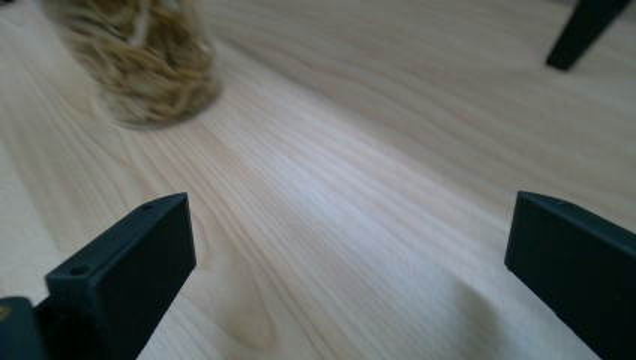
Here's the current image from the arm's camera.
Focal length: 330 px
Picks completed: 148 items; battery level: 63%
Operator: Which is further off, point [228, 72] or the jar at [141, 63]?
Robot: point [228, 72]
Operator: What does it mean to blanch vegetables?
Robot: Boil briefly, then cool in ice water
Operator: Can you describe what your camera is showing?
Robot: Two dark gripper fingers are open above a pale wood-grain surface, with a clear container of tan, noodle-like strands at the upper left and a dark, narrow object at the upper right.
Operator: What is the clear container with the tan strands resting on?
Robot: It is resting on a light wood-grain surface.
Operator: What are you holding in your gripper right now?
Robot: Nothing, it's empty
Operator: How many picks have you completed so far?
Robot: I have completed 148 items.
